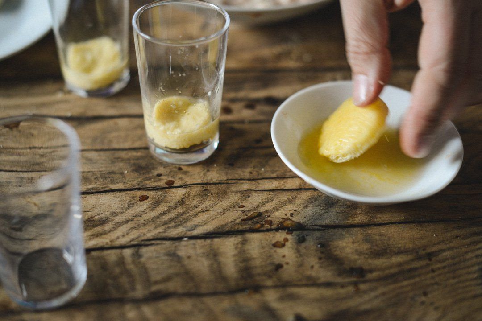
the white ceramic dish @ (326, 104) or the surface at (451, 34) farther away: The white ceramic dish @ (326, 104).
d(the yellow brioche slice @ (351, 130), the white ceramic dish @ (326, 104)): 55 mm.
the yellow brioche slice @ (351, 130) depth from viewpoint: 441 mm.
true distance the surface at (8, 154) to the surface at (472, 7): 294 mm.
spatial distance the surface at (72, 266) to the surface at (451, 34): 261 mm.
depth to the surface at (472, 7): 407 mm.
